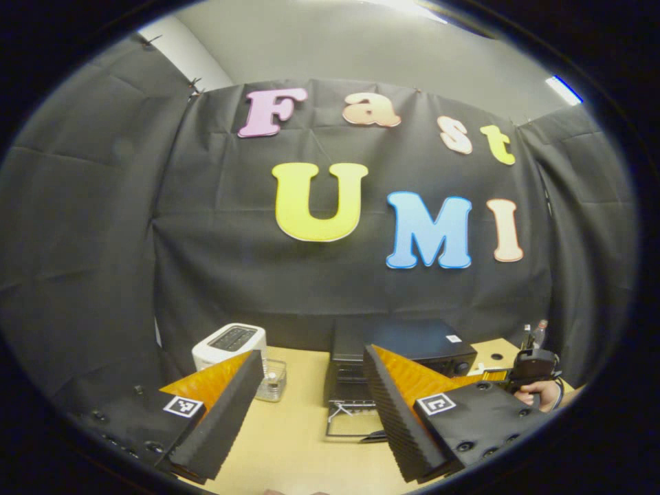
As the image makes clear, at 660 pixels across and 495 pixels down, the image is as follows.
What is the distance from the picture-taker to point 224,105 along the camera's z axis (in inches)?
30.36

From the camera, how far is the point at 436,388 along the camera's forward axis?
77mm

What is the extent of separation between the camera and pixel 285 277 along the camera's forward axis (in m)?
0.777

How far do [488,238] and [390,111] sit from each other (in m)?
0.766

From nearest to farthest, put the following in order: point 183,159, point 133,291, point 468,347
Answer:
point 468,347 → point 133,291 → point 183,159

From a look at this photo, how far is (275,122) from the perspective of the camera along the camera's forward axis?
2.599 feet

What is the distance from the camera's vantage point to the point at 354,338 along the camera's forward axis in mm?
523

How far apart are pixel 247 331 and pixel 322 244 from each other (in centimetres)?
42.1

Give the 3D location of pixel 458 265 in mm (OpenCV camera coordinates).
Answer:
(530, 77, 789)

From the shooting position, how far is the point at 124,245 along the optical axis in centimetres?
52.4

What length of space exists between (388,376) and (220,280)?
2.641ft

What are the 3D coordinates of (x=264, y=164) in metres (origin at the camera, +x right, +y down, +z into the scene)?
(-0.253, -0.376, 0.788)

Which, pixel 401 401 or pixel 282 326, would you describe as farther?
pixel 282 326

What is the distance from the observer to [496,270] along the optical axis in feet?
2.545

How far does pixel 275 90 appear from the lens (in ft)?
2.570

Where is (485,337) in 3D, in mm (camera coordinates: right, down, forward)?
(743, 462, 758)

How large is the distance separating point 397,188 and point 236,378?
83.9 centimetres

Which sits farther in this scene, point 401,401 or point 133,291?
point 133,291

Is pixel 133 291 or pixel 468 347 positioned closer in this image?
pixel 468 347

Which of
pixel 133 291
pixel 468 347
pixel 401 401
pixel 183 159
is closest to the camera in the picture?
pixel 401 401

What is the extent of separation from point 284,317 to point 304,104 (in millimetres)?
1049

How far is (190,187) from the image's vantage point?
0.748 metres

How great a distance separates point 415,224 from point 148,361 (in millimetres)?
1240
